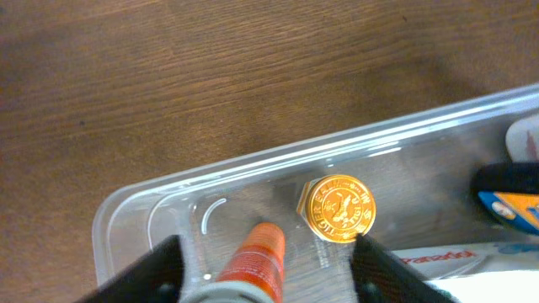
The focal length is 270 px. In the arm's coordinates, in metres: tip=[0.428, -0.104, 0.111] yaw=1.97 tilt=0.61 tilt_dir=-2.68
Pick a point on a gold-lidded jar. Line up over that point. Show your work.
Gold-lidded jar: at (338, 204)
Spot straight below the gripper: (275, 218)
Offset right in the image ≈ 0.037 m
Offset up in the image ≈ 0.014 m
Image right, in the arm's axes = (cos(yaw), sin(yaw)) = (cos(1.97), sin(1.97)) = (-0.389, 0.921)
Image up, in the arm's axes = (-sin(yaw), cos(yaw)) = (-0.921, -0.389)
Move = offset right × image right + offset up × image up = 0.037 × (-0.389, 0.921) + 0.014 × (-0.921, -0.389) = (-0.027, 0.029) m
Target = tip + move = (0.428, -0.104) + (-0.027, 0.029) = (0.401, -0.075) m
Distance to move = √((-0.027)² + 0.029²) = 0.040 m
Lined up before the move (within 0.02 m)? 0.040 ≥ 0.02, so no
